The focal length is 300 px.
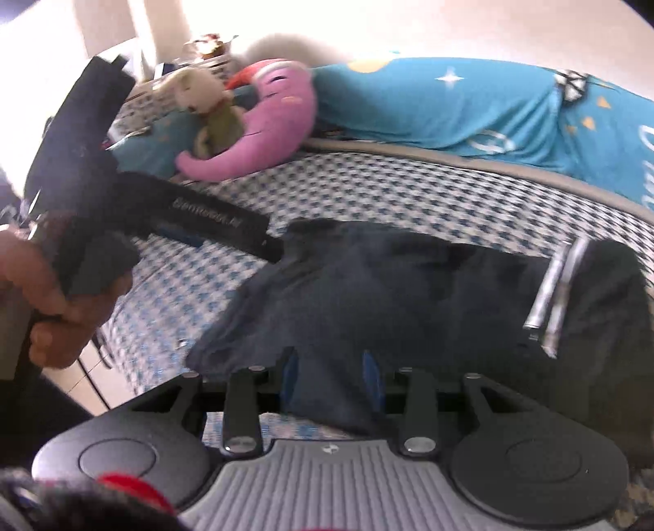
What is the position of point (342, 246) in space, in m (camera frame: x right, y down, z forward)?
(0.014, -0.042, 0.324)

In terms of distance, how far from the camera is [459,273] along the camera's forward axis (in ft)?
0.84

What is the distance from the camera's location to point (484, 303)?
0.747ft

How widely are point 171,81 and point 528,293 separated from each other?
27.29 inches

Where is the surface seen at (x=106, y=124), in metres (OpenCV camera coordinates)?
(-0.114, -0.082, 0.110)

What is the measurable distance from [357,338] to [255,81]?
0.61 meters

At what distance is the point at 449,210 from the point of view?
13.23 inches

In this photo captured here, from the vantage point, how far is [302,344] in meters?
0.24

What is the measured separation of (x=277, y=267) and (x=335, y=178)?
21.6 centimetres

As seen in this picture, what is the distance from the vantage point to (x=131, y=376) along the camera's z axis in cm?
26.1

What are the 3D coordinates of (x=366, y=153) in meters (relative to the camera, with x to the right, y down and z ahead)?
(0.068, -0.237, 0.515)

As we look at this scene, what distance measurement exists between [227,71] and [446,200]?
69.0cm

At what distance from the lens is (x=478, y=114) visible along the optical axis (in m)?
0.38

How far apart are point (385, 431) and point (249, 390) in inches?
4.77

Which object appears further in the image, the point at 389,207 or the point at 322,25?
the point at 322,25

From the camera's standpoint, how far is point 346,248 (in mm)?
319

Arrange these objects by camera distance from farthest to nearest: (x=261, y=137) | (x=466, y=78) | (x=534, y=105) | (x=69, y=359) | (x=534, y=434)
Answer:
(x=261, y=137)
(x=466, y=78)
(x=534, y=105)
(x=69, y=359)
(x=534, y=434)

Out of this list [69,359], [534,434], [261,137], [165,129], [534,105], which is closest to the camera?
[534,434]

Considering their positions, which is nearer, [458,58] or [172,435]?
[172,435]

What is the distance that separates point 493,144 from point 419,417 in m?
0.47

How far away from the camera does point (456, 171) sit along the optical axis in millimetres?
404

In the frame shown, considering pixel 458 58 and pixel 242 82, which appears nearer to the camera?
pixel 458 58

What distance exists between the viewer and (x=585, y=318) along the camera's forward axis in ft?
0.56
